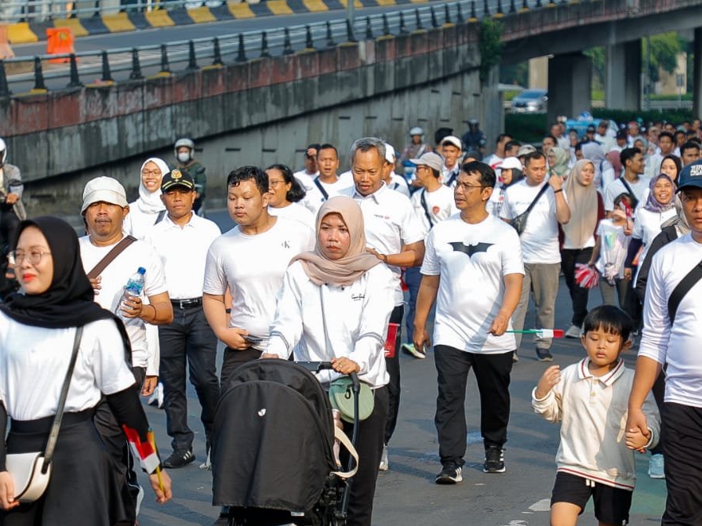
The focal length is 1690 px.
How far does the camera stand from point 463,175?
10260 mm

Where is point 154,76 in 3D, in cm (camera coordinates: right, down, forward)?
(-396, -377, 3422)

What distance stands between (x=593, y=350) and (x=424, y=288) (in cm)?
317

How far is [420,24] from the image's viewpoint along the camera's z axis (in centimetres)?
5235

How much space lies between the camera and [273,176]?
9639 millimetres

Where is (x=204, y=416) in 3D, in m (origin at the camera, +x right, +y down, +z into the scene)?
(-0.93, 0.98, 10.72)

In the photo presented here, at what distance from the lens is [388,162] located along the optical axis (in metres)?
12.8

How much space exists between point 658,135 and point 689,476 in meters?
19.2

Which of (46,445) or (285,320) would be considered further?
(285,320)

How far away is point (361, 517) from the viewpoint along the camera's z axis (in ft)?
24.2

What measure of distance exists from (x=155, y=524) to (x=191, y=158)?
9.21m

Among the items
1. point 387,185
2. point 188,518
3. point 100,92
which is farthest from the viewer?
point 100,92

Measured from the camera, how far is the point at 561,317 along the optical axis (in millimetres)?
18280

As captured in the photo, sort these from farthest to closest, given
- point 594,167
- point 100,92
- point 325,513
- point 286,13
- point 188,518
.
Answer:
point 286,13
point 100,92
point 594,167
point 188,518
point 325,513

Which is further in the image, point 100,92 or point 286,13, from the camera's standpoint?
point 286,13

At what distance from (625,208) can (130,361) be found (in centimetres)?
1051

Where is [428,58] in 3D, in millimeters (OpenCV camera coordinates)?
(2329, -6142, 50923)

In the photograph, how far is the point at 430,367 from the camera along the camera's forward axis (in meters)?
15.0

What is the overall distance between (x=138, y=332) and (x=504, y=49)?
54.2m

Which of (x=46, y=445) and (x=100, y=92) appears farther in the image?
(x=100, y=92)

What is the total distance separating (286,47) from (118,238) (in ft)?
110

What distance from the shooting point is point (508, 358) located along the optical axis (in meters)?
10.3

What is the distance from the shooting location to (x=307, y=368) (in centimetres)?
688
